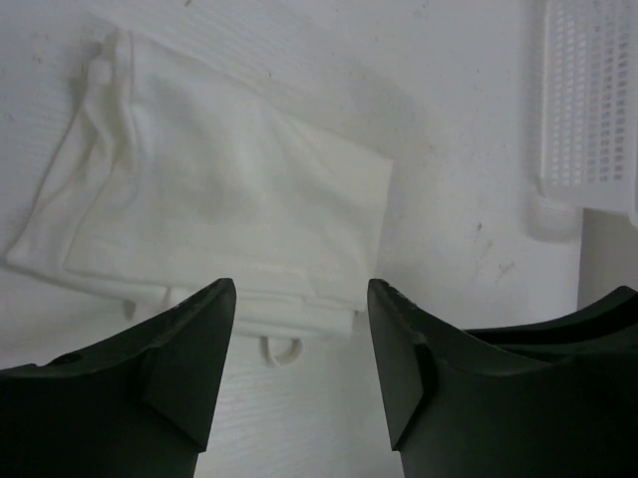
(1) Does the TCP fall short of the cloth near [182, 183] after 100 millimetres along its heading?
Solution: no
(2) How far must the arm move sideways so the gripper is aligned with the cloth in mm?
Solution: 60 millimetres to the left
